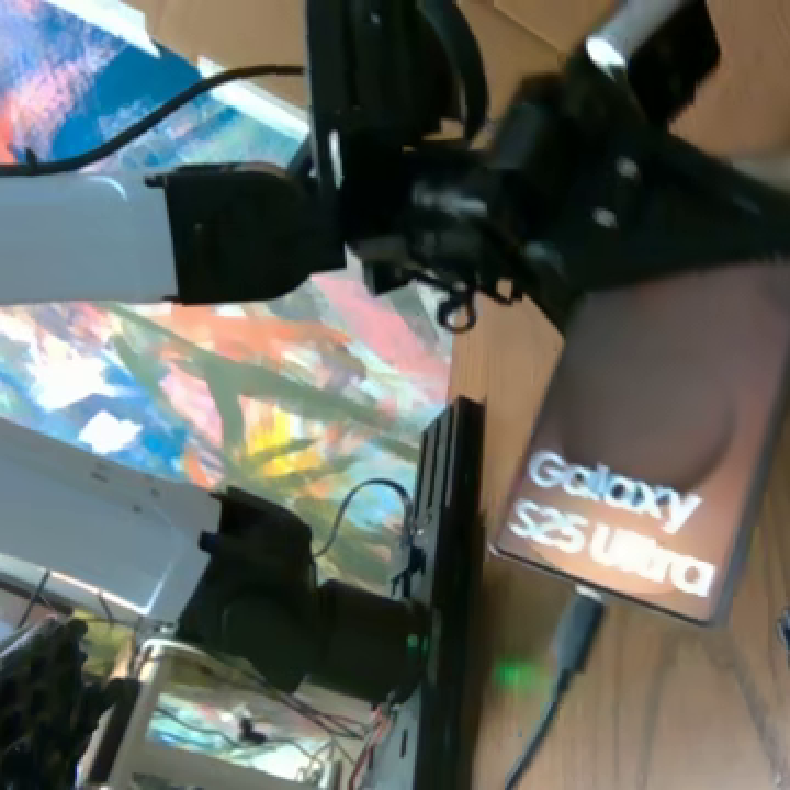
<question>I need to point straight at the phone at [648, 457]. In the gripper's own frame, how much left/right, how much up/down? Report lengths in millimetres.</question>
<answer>right 75, down 41</answer>
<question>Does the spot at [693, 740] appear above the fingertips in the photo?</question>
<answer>no</answer>
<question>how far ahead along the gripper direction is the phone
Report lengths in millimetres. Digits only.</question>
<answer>125</answer>
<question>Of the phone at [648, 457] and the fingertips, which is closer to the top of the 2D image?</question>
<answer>the phone at [648, 457]</answer>
